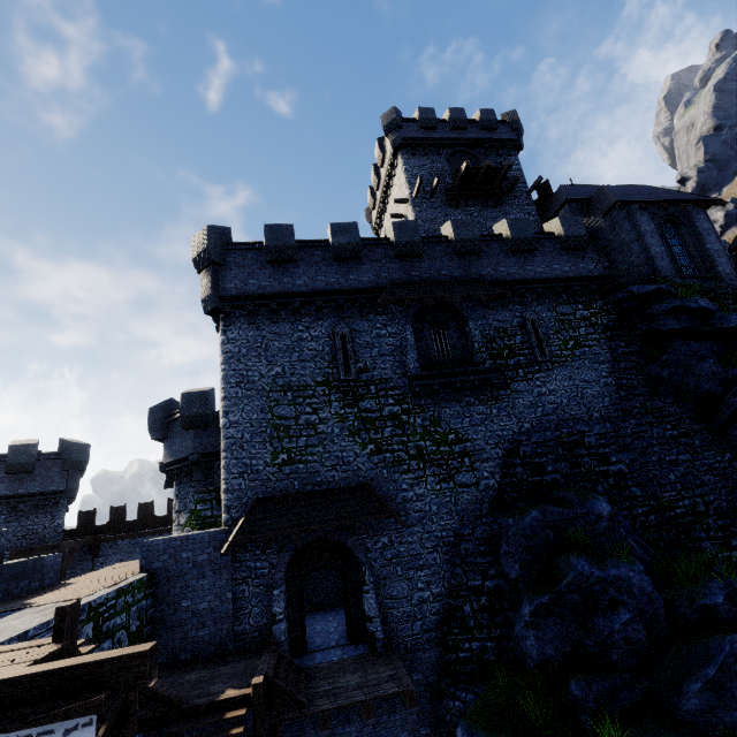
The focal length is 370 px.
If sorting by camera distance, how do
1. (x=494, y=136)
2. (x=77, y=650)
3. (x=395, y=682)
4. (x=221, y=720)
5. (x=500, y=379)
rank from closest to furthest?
(x=77, y=650), (x=221, y=720), (x=395, y=682), (x=500, y=379), (x=494, y=136)

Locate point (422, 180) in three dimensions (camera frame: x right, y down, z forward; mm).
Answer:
(3678, -12933, 25312)

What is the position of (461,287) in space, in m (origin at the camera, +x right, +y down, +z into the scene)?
(4.34, -3.80, 17.23)

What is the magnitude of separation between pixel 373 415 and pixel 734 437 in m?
16.0

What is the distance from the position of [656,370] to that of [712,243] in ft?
32.3

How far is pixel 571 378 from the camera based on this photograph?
56.9 feet

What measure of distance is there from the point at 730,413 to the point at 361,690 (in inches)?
729

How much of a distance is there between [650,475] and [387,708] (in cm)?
1362

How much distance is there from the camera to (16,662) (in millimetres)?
4816

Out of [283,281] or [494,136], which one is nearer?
[283,281]

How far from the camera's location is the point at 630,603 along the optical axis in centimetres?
1063

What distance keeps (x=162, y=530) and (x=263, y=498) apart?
56.7 ft

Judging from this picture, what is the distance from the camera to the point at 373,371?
53.1 ft

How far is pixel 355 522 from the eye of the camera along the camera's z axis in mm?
13312

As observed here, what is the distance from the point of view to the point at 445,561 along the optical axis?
46.2 ft

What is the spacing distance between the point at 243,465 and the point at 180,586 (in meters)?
4.36

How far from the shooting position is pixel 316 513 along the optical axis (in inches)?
534

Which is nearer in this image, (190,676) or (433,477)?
(190,676)

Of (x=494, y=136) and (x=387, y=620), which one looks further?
(x=494, y=136)

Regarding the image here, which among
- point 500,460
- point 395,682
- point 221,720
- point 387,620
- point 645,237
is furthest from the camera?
point 645,237

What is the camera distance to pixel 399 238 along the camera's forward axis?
57.5ft

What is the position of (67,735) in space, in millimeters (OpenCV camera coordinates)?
(-2835, 3452, 3469)

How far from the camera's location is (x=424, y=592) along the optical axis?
13633mm
